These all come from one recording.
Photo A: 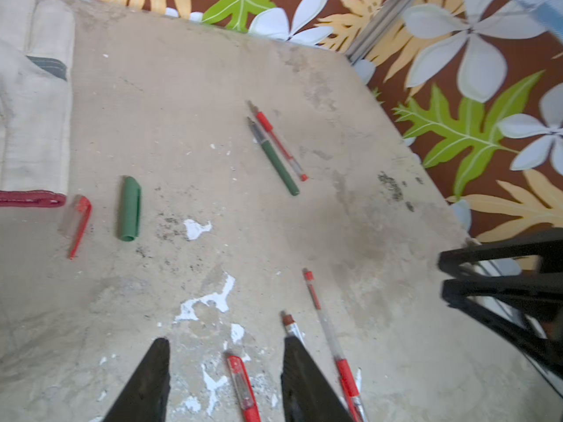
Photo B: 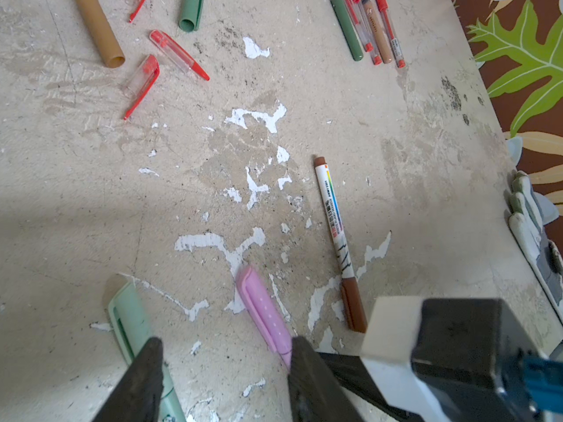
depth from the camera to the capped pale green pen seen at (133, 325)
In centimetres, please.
14.9 cm.
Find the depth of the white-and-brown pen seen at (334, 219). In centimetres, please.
26.8 cm.
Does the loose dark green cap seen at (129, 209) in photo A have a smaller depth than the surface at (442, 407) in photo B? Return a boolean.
False
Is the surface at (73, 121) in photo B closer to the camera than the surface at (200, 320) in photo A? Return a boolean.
True
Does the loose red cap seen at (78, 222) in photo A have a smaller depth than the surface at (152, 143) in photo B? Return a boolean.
False
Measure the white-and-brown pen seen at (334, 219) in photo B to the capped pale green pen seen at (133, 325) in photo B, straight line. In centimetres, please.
17.8 cm.
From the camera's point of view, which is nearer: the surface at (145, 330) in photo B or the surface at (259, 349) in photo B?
The surface at (145, 330) in photo B.
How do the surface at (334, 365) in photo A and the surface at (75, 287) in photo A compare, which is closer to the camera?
The surface at (75, 287) in photo A.
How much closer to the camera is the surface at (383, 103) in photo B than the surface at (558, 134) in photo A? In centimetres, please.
20.9 cm.
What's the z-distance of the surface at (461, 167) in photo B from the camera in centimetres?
47.0 cm.
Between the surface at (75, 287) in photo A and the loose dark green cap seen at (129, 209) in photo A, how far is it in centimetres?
7.2 cm.
